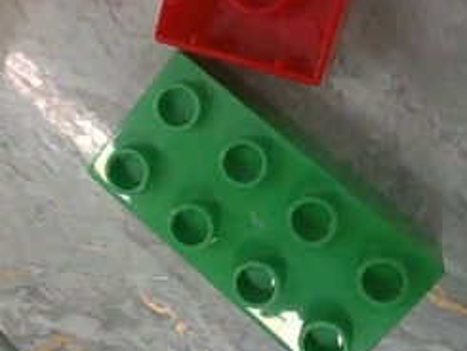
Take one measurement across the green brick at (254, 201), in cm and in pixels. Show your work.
Real size ~ 6.3 cm
Edges: (140, 101), (395, 325)
Size in the image = sqrt((395 - 140)**2 + (325 - 101)**2) = 339 px
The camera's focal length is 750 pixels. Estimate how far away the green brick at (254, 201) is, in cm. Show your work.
Distance = focal length * real size / size in the image = 750 * 6.3 / 339 = 13.9 cm
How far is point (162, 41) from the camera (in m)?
0.137
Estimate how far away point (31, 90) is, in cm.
17.3
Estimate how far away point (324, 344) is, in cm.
13.8
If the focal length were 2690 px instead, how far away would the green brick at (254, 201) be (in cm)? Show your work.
Distance = focal length * real size / size in the image = 2690 * 6.3 / 339 = 50.0 cm
